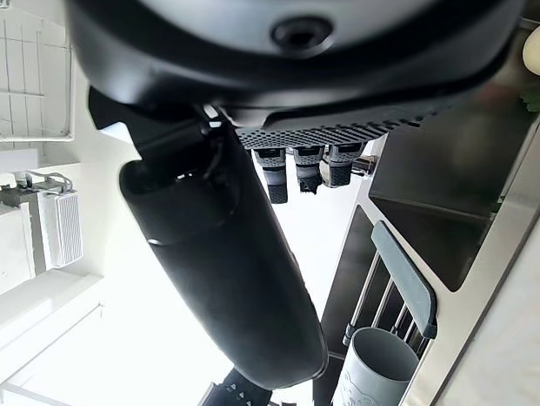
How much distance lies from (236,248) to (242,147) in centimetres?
2.5

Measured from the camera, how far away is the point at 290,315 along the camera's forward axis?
0.260 feet

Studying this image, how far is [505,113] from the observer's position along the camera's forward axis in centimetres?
36.6

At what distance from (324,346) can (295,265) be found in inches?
1.63

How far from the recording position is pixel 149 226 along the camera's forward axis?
63 millimetres

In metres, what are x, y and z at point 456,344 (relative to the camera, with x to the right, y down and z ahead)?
(0.114, 0.086, 0.157)

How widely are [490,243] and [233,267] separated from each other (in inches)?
6.46

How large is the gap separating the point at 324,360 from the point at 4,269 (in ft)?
6.184

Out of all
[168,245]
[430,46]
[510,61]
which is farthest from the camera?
[510,61]

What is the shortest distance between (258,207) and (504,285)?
151 mm

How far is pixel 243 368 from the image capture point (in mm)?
87

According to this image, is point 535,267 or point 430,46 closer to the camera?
point 430,46

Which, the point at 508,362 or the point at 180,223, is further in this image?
the point at 508,362

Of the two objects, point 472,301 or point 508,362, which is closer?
point 508,362

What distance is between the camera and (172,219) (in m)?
0.061

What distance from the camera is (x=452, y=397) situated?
148 mm

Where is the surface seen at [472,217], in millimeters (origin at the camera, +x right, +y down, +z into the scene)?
(315, 22, 406)

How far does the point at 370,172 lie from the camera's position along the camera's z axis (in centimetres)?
44.5

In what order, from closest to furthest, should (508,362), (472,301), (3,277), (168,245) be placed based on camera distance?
(168,245) → (508,362) → (472,301) → (3,277)

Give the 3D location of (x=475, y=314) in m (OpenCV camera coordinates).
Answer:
(0.118, 0.064, 0.148)

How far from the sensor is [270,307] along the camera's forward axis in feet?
0.245

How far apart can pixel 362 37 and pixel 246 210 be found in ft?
0.136

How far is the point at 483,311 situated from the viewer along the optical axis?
0.470 ft
